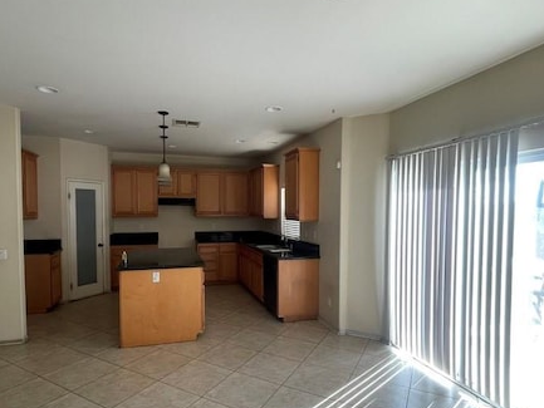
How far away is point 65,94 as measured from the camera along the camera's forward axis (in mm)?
3140

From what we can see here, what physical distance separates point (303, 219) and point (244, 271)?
235 cm

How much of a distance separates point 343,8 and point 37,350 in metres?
4.35

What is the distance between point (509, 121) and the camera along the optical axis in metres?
2.48

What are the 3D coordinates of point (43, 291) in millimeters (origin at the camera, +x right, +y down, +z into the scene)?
(-3500, 1355, 4533)

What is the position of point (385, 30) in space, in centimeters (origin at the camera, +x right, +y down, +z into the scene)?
(70, -107, 207)

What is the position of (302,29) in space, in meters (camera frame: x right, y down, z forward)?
(0.18, -1.08, 2.04)

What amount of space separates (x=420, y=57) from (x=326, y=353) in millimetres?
2960

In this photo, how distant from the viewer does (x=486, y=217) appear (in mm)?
2535

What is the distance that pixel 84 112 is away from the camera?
372 cm

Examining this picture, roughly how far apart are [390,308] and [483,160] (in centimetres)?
192

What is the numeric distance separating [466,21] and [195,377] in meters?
3.44

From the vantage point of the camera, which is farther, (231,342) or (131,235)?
(131,235)

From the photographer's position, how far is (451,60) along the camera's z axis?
2.52 m

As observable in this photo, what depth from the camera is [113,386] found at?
265cm

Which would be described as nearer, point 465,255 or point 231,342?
point 465,255

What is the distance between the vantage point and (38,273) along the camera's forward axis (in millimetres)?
4501

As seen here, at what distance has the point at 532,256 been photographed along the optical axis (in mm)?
2302

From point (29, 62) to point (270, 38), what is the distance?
1892 millimetres

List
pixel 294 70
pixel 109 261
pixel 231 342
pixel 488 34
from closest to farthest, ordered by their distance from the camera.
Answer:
pixel 488 34 < pixel 294 70 < pixel 231 342 < pixel 109 261

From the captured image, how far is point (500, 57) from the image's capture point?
96.7 inches

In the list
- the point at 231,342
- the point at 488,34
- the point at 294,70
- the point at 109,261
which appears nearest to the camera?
the point at 488,34

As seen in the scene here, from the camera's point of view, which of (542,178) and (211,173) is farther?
(211,173)
